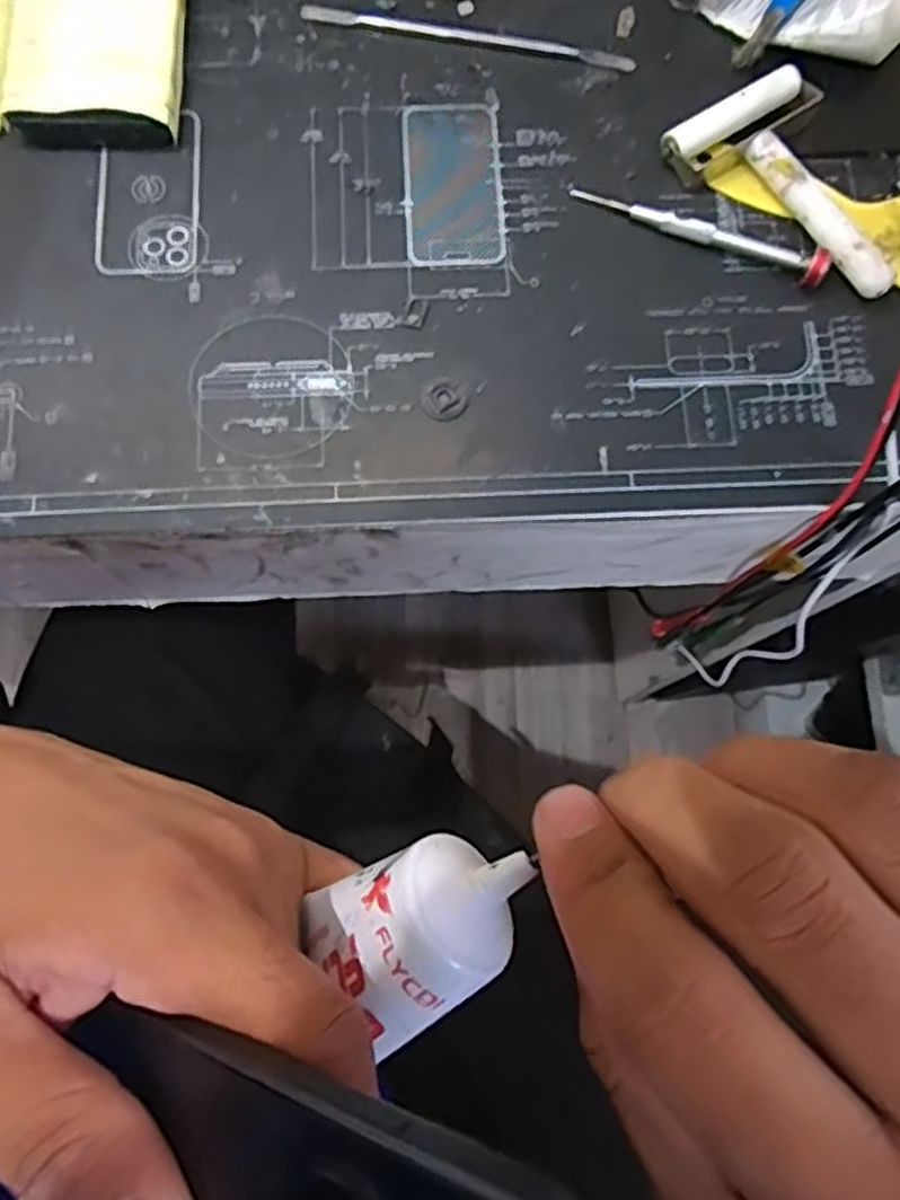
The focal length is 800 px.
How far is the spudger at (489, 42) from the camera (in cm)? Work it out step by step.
Endpoints: (300, 11), (635, 63)
Actual size: about 17.3 cm
Size in pixels = sqrt((635 - 300)^2 + (63 - 11)^2) = 339 px
Distance from the camera = focal length * actual size / size in pixels = 800 * 17.3 / 339 = 40.8 cm
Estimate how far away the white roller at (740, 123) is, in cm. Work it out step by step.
Endpoints: (668, 164), (803, 77)
Actual size: about 7.8 cm
Size in pixels = sqrt((803 - 668)^2 + (164 - 77)^2) = 161 px
Distance from the camera = focal length * actual size / size in pixels = 800 * 7.8 / 161 = 38.8 cm
